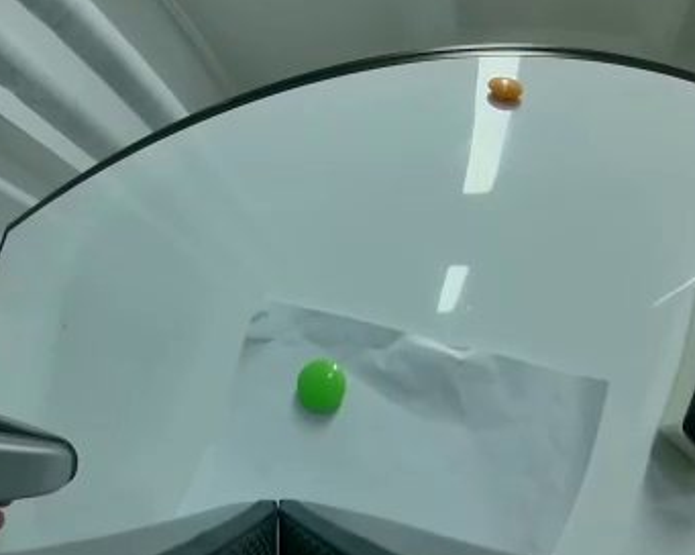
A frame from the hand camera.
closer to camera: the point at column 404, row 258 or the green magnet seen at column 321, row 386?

green magnet seen at column 321, row 386

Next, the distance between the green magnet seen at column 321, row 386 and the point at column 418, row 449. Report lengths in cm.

7

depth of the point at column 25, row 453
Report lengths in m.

0.07

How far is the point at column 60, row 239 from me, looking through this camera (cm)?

33

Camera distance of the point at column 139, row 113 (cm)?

59

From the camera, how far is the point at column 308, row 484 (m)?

0.15

